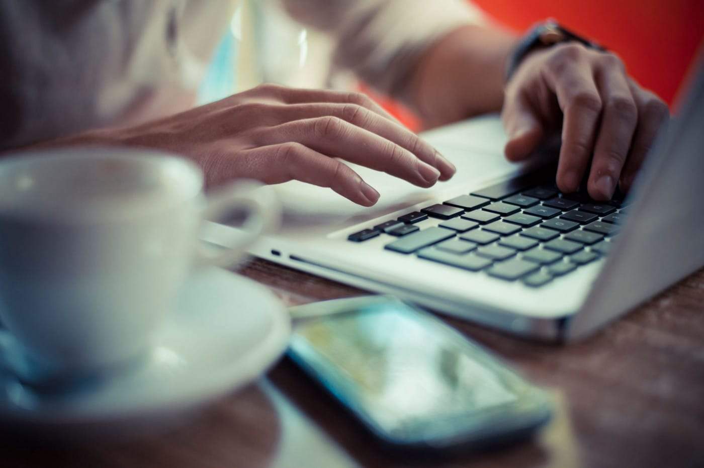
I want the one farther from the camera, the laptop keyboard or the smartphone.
laptop keyboard
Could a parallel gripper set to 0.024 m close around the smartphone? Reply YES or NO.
NO
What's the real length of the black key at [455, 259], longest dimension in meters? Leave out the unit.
0.038
